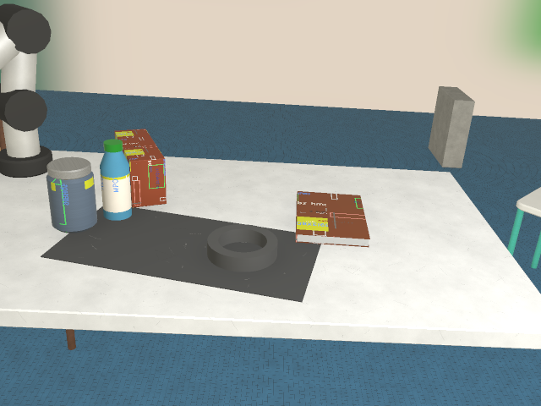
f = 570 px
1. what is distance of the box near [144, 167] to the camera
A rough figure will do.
1002 mm
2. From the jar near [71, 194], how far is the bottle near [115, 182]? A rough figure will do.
78 mm
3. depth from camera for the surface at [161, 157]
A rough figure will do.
1011 mm
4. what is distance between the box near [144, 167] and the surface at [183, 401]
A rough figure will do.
1126 mm
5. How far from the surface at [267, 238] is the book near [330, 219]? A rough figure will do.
147 mm
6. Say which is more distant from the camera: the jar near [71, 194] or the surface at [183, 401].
the surface at [183, 401]
